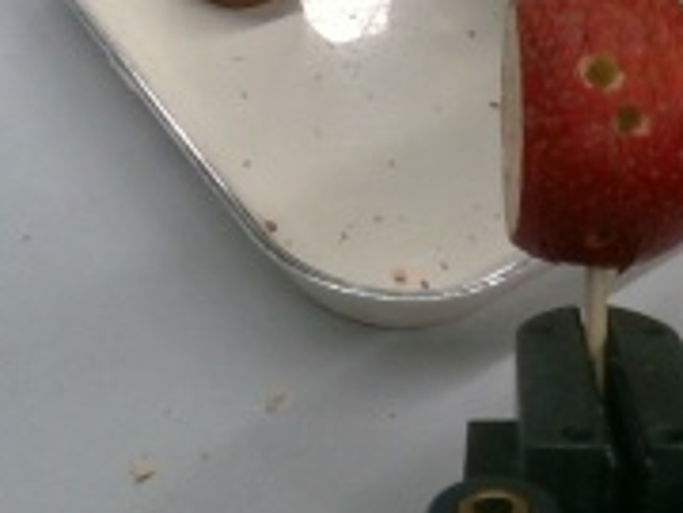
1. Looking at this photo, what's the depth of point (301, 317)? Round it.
I'd say 15 centimetres.
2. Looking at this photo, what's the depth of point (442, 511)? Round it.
I'd say 7 centimetres.
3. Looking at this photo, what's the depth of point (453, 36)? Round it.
I'd say 20 centimetres.
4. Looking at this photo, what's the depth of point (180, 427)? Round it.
I'd say 14 centimetres.
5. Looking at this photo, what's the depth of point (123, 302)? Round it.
I'd say 15 centimetres.
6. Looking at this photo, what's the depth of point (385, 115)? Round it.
I'd say 18 centimetres.
